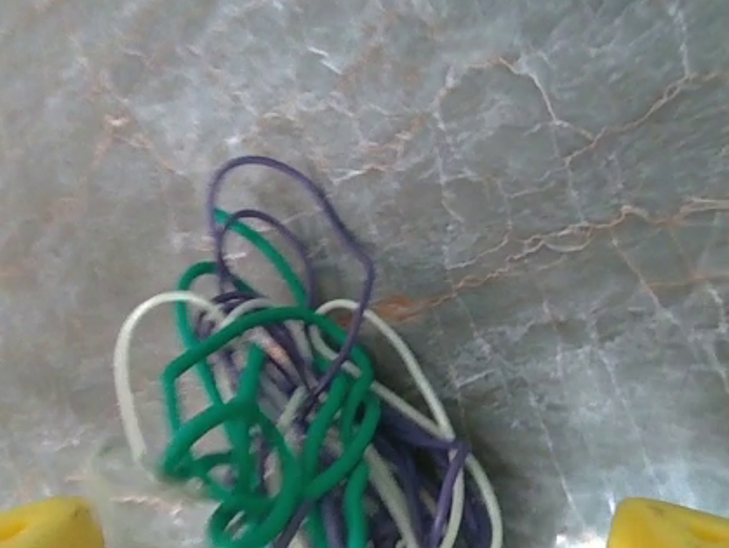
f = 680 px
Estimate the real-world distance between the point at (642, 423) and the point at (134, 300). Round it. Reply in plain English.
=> As the crow flies, the point at (642, 423) to the point at (134, 300) is 16cm.
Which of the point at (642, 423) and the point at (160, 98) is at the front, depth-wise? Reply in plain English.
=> Checking the point at (642, 423) against the point at (160, 98), the one with less depth is the point at (642, 423).
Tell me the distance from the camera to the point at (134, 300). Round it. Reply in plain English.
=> In this image, the depth of the point at (134, 300) is roughly 22cm.
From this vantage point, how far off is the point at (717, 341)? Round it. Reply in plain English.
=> Seen from the camera, the point at (717, 341) lies at a depth of 11cm.
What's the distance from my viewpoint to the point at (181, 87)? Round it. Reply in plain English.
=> The depth of the point at (181, 87) is 19cm.
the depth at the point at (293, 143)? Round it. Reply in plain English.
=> The camera sees the point at (293, 143) at a depth of 17cm.
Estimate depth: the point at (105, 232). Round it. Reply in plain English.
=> The camera is separated from the point at (105, 232) by 23cm.
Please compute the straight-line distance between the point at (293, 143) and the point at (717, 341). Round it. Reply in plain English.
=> The straight-line distance between the point at (293, 143) and the point at (717, 341) is 10cm.
